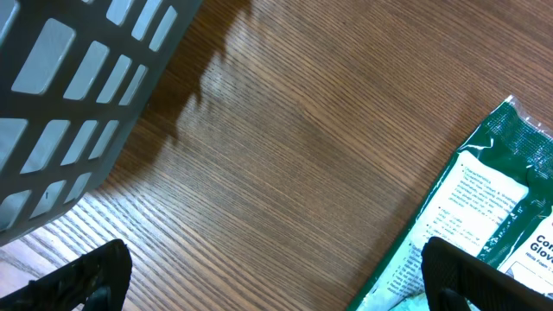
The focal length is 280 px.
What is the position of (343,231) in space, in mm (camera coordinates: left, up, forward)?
(-49, -57, 211)

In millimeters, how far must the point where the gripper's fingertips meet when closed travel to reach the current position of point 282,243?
123

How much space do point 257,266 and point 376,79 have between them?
167 millimetres

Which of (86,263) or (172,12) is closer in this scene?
(86,263)

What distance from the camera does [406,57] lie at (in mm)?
203

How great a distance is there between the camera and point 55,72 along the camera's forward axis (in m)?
0.115

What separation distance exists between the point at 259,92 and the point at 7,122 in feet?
0.460

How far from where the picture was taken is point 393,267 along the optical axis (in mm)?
199

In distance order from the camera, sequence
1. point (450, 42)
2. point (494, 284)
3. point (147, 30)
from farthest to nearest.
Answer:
1. point (450, 42)
2. point (147, 30)
3. point (494, 284)

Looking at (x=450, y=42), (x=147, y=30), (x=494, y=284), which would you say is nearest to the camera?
(x=494, y=284)

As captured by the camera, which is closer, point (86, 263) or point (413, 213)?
point (86, 263)

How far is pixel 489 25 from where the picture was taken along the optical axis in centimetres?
19.9

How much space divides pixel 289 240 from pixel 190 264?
0.261 feet

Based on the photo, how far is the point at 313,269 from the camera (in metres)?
0.214

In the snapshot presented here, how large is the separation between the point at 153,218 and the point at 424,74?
230 millimetres

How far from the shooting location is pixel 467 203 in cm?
19.6

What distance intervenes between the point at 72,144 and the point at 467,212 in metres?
0.255

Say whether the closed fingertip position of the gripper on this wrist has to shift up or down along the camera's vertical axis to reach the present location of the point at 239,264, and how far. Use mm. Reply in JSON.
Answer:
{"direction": "down", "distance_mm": 50}

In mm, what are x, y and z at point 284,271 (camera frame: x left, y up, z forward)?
(-5, -89, 215)

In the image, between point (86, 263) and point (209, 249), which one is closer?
point (86, 263)

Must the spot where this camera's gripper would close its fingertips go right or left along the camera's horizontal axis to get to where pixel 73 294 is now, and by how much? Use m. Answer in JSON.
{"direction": "left", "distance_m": 0.049}

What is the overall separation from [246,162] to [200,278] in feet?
0.323

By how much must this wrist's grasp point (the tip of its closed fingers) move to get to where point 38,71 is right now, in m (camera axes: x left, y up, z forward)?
(0.091, 0.066, 0.012)

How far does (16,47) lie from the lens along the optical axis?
3.71 inches

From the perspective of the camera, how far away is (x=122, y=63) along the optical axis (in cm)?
15.5

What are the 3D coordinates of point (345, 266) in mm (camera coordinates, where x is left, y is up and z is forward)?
(-51, -84, 213)

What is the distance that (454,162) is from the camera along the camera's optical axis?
7.78 inches
